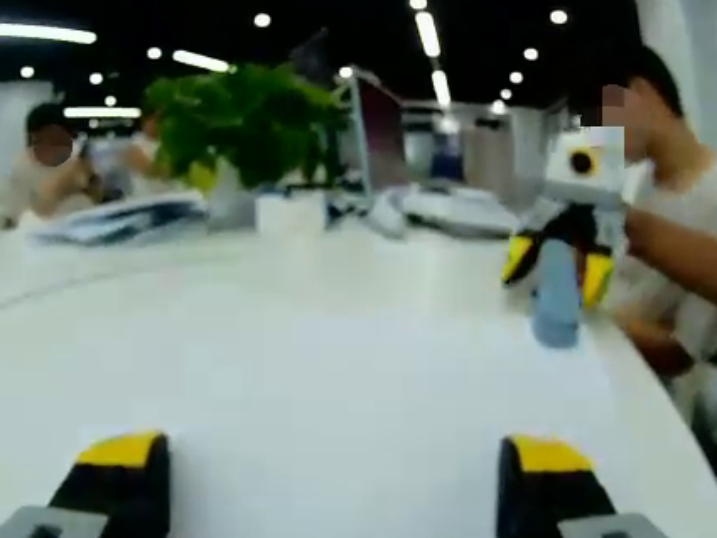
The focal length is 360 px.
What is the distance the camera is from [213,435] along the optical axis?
121 millimetres

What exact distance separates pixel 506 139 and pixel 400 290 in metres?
5.874

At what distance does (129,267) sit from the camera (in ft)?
1.082

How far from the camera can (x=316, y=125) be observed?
22.05 inches

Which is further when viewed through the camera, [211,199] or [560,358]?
[211,199]

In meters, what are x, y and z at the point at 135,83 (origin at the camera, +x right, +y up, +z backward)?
(-3.438, 2.922, -4.236)

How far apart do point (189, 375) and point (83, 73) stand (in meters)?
6.238

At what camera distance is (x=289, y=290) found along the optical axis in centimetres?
27.7

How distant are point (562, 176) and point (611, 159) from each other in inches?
2.06

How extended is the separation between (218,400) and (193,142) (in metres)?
0.435

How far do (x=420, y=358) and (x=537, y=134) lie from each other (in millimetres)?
6090

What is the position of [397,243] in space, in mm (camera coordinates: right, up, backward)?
(48, 31, -440)

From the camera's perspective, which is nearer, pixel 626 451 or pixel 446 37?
pixel 626 451

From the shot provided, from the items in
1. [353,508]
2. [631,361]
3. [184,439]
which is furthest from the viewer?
[631,361]

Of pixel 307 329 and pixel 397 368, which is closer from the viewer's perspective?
pixel 397 368

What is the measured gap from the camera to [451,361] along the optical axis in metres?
0.182

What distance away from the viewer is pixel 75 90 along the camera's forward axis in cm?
382.5

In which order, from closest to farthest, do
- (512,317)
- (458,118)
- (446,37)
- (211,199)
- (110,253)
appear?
(512,317)
(110,253)
(211,199)
(446,37)
(458,118)

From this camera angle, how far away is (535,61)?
415.5 centimetres

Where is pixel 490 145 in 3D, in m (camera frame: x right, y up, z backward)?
(2.149, 2.005, -5.320)

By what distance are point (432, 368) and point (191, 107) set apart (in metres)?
0.447

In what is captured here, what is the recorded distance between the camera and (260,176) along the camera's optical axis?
501 mm

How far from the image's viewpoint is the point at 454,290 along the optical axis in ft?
0.941
